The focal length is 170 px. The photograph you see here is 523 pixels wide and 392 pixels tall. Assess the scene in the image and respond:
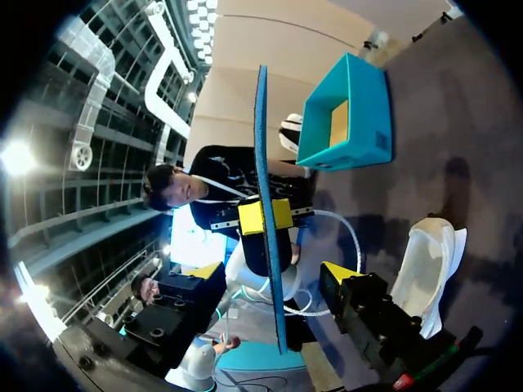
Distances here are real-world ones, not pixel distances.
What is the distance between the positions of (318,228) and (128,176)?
547.2 cm

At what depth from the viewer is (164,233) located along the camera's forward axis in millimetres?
5217

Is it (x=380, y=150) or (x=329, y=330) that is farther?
(x=329, y=330)

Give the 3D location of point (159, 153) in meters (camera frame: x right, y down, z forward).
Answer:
(-3.628, -1.503, 4.505)

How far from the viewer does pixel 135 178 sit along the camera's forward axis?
411.7 centimetres

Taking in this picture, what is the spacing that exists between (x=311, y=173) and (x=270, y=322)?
863mm

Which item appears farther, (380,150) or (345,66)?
(345,66)

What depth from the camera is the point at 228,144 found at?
1888mm

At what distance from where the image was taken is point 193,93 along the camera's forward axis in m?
4.63

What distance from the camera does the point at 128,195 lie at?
3.91 metres

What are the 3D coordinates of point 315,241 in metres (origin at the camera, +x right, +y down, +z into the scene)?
(0.181, 0.176, 0.718)

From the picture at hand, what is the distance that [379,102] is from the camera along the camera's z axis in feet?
1.07

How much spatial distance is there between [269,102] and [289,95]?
29.3 cm

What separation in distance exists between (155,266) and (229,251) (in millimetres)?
5212

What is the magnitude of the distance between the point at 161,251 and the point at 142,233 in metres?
1.08

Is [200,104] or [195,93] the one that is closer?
[200,104]

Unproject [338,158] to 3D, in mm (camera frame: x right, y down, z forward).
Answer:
(185, -119, 453)

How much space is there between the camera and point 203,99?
1724 millimetres

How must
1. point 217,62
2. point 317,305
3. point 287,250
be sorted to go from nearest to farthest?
point 287,250 → point 317,305 → point 217,62

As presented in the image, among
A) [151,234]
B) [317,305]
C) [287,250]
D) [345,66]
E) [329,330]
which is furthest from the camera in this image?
[151,234]

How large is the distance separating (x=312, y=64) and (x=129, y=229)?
6.00 metres

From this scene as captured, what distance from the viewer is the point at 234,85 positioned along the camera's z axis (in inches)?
69.42

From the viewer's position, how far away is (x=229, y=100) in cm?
179.1
